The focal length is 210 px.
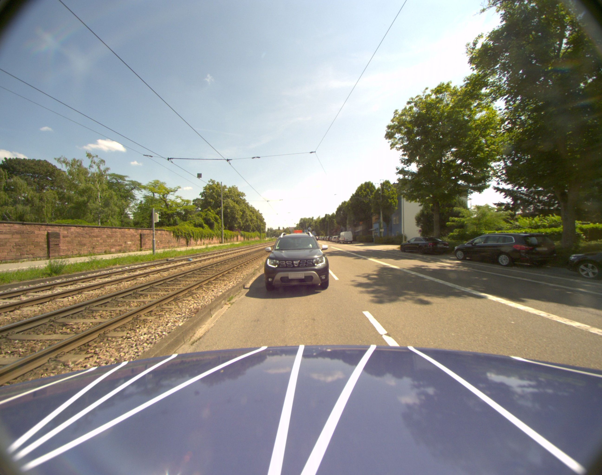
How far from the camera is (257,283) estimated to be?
7718mm

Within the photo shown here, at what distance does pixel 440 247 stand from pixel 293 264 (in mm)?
15098

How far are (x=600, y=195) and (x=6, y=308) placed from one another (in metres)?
43.7

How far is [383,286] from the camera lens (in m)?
6.66

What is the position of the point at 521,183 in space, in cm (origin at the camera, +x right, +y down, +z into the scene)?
(1191, -305, 1148)

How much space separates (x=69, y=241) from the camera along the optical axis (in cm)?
1319

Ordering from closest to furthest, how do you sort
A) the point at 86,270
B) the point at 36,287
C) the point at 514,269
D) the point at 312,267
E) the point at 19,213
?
the point at 312,267 < the point at 36,287 < the point at 86,270 < the point at 514,269 < the point at 19,213

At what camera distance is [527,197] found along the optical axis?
27.6 m

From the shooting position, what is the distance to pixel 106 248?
51.6 feet

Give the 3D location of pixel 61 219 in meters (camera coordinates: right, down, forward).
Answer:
(-36.48, -3.15, 32.02)

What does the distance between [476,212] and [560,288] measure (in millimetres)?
17659

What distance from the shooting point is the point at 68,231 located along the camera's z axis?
13.2 m

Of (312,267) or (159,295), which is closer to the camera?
(312,267)

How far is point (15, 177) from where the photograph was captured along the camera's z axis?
121 feet

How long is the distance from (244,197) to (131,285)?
65.4m

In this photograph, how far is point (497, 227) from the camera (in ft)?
68.9

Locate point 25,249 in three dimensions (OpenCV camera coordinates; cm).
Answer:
(-1454, 53, 1113)

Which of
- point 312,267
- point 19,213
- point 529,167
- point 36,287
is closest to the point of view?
point 312,267

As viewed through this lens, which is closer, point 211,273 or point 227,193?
point 211,273

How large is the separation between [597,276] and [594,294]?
2.14 meters

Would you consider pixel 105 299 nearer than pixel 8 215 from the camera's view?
Yes

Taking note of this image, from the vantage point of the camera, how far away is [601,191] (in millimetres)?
22760

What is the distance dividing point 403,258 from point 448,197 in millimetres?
8846
